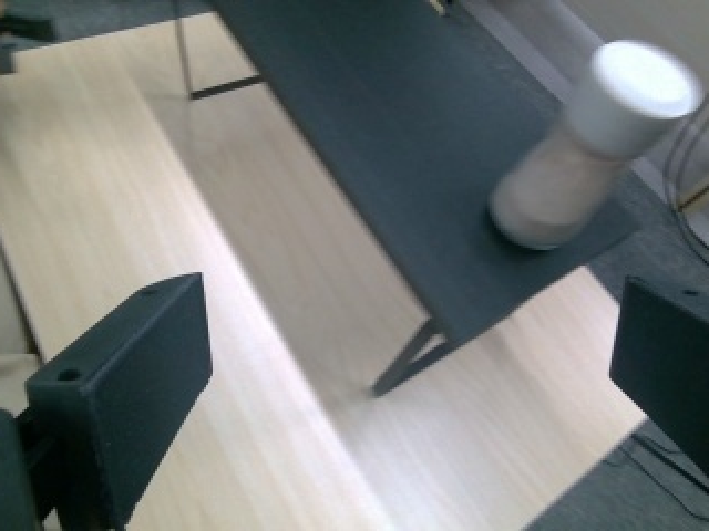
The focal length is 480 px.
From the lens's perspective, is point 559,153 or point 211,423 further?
point 211,423

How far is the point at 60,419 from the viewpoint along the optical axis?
0.062m

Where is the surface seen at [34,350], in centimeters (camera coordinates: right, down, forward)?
(-35.2, 9.4, 53.7)

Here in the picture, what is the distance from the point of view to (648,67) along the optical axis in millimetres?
254

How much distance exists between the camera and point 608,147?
0.867 feet

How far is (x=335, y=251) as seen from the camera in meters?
0.589

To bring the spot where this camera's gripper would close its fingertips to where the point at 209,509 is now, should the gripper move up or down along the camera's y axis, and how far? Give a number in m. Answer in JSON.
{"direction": "down", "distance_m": 0.209}

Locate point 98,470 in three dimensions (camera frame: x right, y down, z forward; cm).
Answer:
(-3.4, 2.7, 6.4)

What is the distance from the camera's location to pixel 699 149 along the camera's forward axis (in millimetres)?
1511

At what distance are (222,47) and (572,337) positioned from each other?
0.638m

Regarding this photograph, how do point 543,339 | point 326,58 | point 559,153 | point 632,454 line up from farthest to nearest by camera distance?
point 632,454 > point 543,339 > point 326,58 > point 559,153

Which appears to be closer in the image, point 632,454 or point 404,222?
point 404,222

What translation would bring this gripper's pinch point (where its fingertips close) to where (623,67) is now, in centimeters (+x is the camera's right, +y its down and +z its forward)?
(13.2, -11.2, 14.0)

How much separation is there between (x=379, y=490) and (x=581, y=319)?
33.3 centimetres

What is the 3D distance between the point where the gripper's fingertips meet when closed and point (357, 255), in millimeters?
480

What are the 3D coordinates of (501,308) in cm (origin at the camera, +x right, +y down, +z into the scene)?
(10.1, 2.9, 32.6)

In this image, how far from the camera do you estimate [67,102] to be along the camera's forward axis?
2.025ft

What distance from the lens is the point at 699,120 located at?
147.3 cm

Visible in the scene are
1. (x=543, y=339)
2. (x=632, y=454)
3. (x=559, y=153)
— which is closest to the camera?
(x=559, y=153)

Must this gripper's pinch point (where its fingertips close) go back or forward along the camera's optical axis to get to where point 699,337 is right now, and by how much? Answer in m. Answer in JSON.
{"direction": "back", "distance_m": 0.037}

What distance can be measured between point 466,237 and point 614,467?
113.5 centimetres

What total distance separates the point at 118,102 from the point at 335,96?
0.383m

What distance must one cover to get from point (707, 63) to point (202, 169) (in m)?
1.536

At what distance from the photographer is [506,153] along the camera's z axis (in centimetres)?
39.6

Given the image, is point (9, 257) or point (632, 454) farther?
point (632, 454)

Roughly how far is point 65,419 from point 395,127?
1.174ft

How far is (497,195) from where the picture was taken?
0.350 metres
